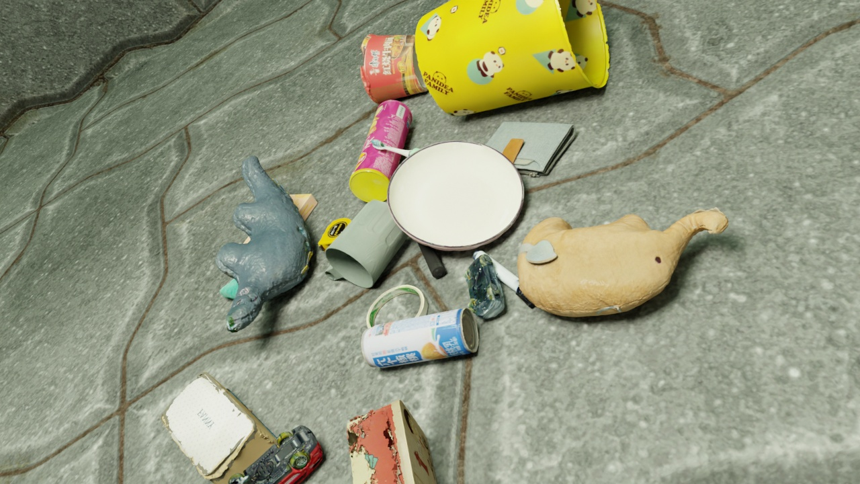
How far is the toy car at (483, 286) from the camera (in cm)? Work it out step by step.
Opposite edges: (476, 256), (490, 319)
Real size ≈ 7.9 cm
Size in pixels = sqrt((490 - 476)^2 + (319 - 256)^2) = 65 px
Focal length ≈ 620 px
Depth = focal length * real size / size in pixels = 620 * 7.9 / 65 = 75.4 cm
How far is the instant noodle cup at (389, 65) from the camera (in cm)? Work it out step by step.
Opposite edges: (378, 35), (378, 103)
Real size ≈ 13.7 cm
Size in pixels = 103 - 35 = 68 px
Depth = focal length * real size / size in pixels = 620 * 13.7 / 68 = 124.9 cm
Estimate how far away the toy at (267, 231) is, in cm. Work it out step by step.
Opposite edges: (274, 180), (231, 332)
Real size ≈ 24.7 cm
Size in pixels = sqrt((274 - 231)^2 + (332 - 180)^2) = 158 px
Depth = focal length * real size / size in pixels = 620 * 24.7 / 158 = 96.9 cm
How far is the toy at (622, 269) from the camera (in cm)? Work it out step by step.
Opposite edges: (523, 240), (725, 229)
Real size ≈ 22.3 cm
Size in pixels = sqrt((725 - 523)^2 + (240 - 229)^2) = 202 px
Depth = focal length * real size / size in pixels = 620 * 22.3 / 202 = 68.4 cm
